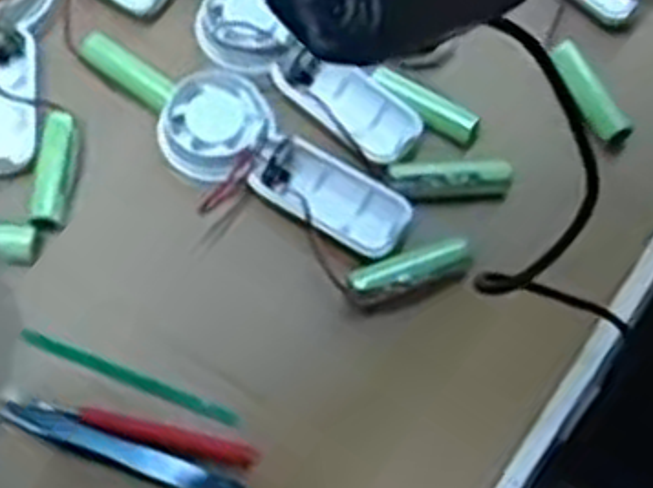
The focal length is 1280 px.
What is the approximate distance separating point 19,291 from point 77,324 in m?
0.03

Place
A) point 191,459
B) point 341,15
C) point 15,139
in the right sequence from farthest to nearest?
1. point 15,139
2. point 191,459
3. point 341,15

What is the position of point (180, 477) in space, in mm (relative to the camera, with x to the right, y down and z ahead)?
(-55, 87, 478)

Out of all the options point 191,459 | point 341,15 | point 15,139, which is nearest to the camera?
point 341,15

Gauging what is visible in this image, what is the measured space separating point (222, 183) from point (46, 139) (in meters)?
0.08

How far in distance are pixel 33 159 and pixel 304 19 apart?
289mm

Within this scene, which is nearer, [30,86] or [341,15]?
[341,15]

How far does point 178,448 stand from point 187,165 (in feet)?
0.38

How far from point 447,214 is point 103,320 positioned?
147 mm

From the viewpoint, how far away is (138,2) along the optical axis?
1.855 feet

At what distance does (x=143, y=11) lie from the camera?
0.57m

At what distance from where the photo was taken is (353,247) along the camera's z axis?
0.51 m

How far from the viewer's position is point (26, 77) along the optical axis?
53.7 centimetres

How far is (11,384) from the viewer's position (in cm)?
48.6

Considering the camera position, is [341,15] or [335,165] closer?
[341,15]

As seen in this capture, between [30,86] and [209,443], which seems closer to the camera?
[209,443]

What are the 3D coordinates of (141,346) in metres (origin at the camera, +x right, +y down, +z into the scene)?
(-0.073, 0.041, 0.507)

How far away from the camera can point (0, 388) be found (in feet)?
1.59

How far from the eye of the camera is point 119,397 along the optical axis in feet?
1.61

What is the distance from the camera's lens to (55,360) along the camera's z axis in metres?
0.50

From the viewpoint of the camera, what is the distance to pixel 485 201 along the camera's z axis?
1.749 feet

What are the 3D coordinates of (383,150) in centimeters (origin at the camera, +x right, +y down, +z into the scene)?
(2.4, -3.9, 53.1)

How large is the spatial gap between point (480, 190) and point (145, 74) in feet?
0.50
